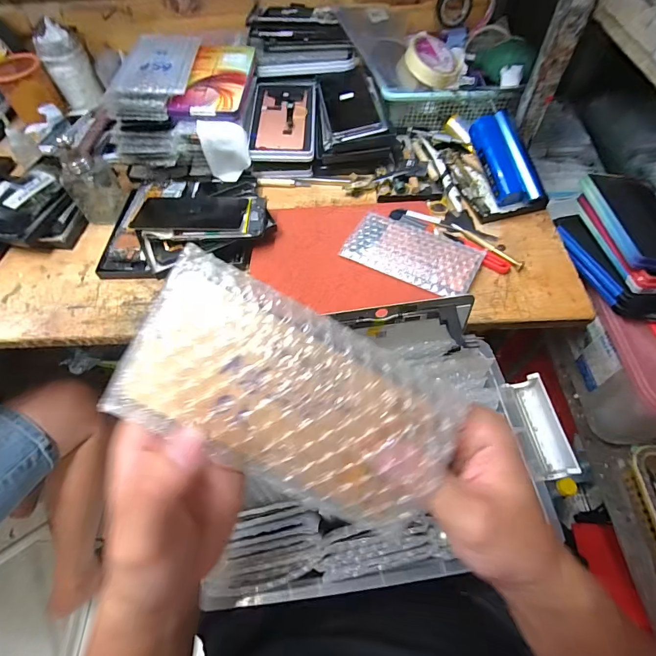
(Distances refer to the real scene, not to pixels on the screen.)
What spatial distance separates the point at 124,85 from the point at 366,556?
619 mm

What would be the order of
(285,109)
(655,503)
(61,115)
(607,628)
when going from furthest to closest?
(61,115)
(285,109)
(655,503)
(607,628)

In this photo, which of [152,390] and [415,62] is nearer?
[152,390]

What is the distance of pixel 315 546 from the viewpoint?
30.1 cm

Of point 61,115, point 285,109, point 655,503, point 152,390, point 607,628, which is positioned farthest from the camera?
point 61,115

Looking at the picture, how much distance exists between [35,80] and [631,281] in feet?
3.172

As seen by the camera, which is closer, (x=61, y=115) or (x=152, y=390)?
(x=152, y=390)

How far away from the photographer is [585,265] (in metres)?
0.491

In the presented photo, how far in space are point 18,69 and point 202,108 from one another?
0.398 meters

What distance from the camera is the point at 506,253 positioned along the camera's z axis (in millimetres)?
504

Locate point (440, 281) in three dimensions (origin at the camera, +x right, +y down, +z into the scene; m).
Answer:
(0.139, -0.057, 0.465)

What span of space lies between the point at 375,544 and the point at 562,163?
753 millimetres

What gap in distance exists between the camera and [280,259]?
512 mm

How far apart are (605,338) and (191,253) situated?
0.533 m

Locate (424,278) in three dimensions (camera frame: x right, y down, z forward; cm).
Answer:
(12.0, -6.2, 47.0)

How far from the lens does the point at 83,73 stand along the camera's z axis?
0.646 m

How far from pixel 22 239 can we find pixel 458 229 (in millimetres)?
589

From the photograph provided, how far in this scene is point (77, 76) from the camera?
2.117 feet

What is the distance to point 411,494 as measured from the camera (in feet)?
0.633

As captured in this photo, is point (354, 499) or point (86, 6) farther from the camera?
point (86, 6)

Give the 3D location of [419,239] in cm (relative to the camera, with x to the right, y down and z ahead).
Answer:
(12.2, -11.8, 50.3)

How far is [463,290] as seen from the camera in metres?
0.459

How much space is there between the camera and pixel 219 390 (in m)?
0.195
